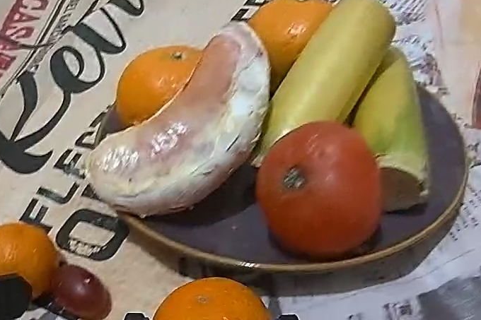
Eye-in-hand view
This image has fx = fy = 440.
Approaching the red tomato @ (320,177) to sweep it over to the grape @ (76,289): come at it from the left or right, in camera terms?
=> right
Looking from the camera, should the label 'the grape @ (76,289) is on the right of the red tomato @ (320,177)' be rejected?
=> yes
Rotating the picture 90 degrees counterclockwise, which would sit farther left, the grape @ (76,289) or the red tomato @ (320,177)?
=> the red tomato
